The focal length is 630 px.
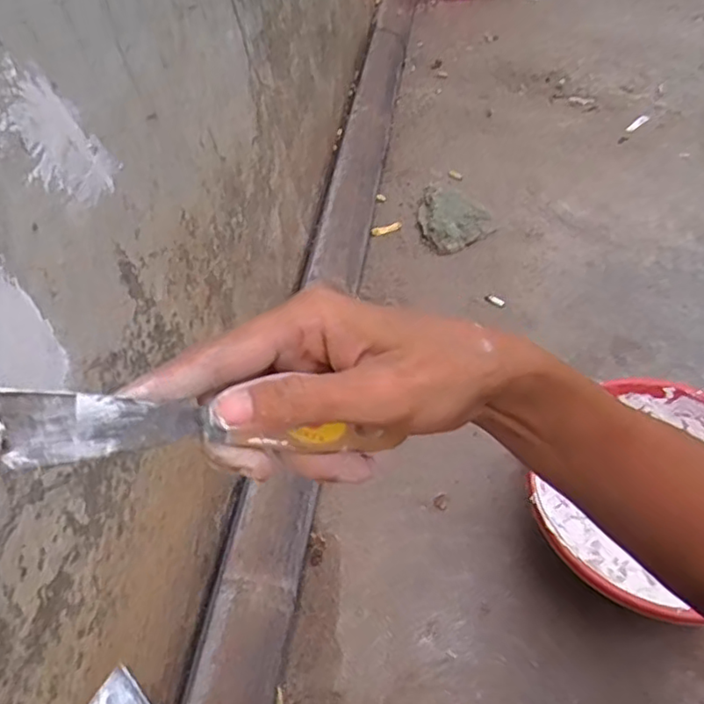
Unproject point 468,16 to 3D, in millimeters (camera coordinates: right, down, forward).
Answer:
(285, -822, 1531)

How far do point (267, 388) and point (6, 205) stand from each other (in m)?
0.217

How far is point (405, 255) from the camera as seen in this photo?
1.025 meters

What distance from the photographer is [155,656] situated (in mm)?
549

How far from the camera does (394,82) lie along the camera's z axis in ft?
4.282

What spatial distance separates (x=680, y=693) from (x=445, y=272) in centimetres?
61.5

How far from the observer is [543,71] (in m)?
1.340

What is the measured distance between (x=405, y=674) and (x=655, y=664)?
248 mm

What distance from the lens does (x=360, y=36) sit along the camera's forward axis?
51.14 inches

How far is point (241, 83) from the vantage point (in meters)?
0.663

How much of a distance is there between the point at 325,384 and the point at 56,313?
0.242 m

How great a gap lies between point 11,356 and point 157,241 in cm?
18.4

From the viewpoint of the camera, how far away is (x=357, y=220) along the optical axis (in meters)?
1.013

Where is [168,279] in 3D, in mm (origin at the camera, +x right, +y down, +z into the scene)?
(-154, -61, 525)

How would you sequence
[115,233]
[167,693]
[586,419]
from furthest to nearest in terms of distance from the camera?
1. [167,693]
2. [115,233]
3. [586,419]

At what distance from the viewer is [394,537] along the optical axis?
73.1cm

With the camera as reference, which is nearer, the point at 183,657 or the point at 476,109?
the point at 183,657

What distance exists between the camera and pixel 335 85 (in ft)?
3.585

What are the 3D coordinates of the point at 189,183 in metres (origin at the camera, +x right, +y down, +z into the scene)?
(-0.145, -0.150, 0.555)

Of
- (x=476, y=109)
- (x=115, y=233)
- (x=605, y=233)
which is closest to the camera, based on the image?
(x=115, y=233)

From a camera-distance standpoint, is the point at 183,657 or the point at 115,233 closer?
the point at 115,233

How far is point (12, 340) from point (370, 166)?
0.818 meters

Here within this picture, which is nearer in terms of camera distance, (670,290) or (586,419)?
(586,419)
